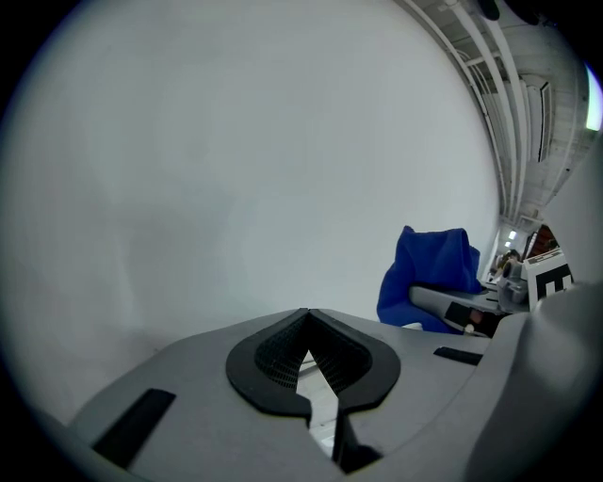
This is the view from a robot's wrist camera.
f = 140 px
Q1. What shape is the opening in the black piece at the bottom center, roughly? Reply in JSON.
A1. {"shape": "pointed teardrop"}

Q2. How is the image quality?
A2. It is a wide fisheye view with dark corners and a slightly soft look.

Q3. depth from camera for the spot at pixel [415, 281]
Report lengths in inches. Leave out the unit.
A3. 5.3

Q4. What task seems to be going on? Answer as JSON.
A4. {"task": "unclear; the camera mostly faces a blank pale wall"}

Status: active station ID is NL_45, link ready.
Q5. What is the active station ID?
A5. NL_45

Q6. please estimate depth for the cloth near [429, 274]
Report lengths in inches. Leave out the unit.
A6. 4.7

